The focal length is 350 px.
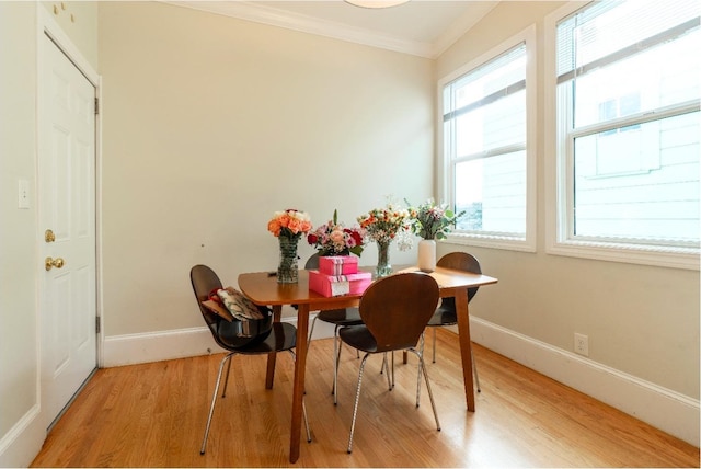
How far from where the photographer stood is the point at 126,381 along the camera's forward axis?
2.41m

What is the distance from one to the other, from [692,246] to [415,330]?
58.9 inches

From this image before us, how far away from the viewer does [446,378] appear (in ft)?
8.00

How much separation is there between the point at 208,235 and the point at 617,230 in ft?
9.55

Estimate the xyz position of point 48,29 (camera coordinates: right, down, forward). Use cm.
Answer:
(-156, -106, 181)

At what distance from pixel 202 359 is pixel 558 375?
104 inches

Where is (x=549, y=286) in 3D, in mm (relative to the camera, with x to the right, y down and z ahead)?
(1421, 372, 2500)

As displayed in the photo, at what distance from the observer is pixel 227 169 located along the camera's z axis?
9.61 ft

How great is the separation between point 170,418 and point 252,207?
1645 mm

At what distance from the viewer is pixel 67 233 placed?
82.2 inches

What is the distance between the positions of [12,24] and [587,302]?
3359 millimetres

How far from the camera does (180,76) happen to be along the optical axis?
9.10ft

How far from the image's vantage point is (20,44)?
1576 mm

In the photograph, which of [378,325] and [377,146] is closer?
[378,325]

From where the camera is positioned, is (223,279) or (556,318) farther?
(223,279)

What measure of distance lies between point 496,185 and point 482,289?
36.4 inches

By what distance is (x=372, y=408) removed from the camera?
6.80ft

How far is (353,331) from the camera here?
2.02m

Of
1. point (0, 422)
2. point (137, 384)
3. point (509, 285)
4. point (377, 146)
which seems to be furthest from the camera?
point (377, 146)

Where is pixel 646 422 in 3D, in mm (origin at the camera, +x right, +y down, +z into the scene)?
(1613, 1022, 1903)

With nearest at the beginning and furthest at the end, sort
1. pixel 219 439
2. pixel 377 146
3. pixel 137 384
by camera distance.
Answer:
1. pixel 219 439
2. pixel 137 384
3. pixel 377 146

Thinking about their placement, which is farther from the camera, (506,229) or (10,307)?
(506,229)

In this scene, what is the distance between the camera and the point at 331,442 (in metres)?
1.76
